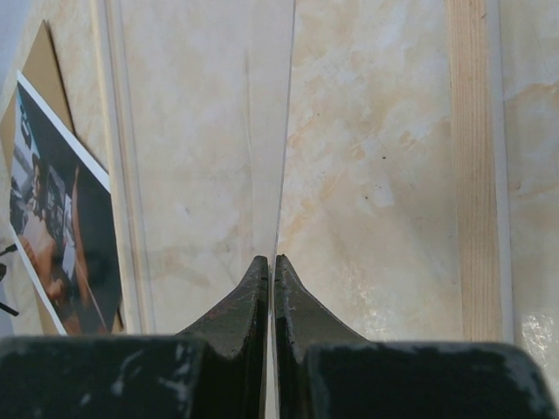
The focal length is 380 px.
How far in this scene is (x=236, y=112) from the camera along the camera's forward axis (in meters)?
0.267

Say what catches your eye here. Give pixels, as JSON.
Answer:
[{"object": "thin clear sheet", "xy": [280, 131]}]

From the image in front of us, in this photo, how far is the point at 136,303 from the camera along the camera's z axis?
1.283 ft

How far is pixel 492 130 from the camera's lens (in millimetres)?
156

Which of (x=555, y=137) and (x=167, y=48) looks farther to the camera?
(x=167, y=48)

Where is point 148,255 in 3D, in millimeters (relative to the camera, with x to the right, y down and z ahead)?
(-128, 45, 369)

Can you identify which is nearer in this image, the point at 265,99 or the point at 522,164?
the point at 522,164

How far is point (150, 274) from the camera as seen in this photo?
1.219 feet

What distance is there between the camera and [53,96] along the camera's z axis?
487mm

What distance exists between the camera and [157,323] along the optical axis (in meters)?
0.373

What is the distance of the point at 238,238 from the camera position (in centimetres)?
27.8

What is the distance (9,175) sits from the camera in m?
0.669

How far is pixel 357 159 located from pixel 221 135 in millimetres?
116

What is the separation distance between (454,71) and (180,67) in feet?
0.712

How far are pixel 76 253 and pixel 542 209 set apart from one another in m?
0.507

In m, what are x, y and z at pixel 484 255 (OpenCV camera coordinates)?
(0.091, 0.020, 0.166)

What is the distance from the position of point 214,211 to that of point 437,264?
0.562ft

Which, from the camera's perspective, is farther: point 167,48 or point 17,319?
point 17,319
